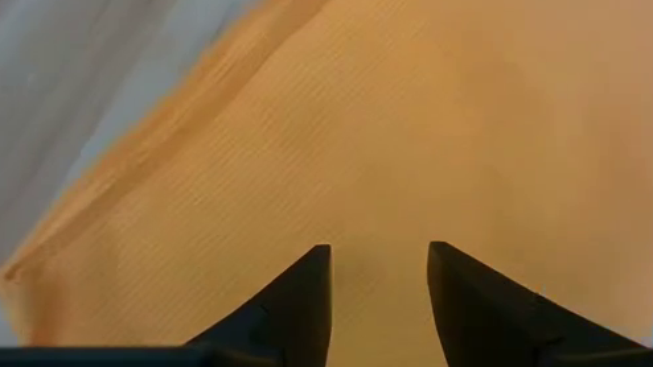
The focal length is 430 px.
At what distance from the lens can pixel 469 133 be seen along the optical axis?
0.449 ft

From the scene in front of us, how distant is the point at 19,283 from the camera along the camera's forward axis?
0.12 meters

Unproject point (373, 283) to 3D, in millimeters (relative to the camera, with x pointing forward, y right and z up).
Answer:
(130, 14, -30)

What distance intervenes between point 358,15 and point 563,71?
0.07 meters

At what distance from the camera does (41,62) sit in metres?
0.14

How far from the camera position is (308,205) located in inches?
5.17

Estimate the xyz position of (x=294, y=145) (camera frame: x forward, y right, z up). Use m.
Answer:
(0.133, -0.010, 0.012)

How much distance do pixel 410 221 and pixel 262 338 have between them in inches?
3.19

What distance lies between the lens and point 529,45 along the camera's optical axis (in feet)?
0.47

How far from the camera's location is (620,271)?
0.441ft

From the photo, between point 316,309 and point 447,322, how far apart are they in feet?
0.10

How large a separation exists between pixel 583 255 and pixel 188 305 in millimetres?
124

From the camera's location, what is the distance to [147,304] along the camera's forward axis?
0.412ft

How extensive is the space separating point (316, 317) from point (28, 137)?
111 mm

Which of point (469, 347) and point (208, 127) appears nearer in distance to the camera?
point (469, 347)

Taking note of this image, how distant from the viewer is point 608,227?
136 millimetres

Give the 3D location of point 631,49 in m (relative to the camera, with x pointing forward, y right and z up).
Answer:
(0.144, 0.105, 0.046)

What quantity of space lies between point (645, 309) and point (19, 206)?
198mm

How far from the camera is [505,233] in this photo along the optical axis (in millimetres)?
134

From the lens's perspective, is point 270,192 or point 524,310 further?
point 270,192
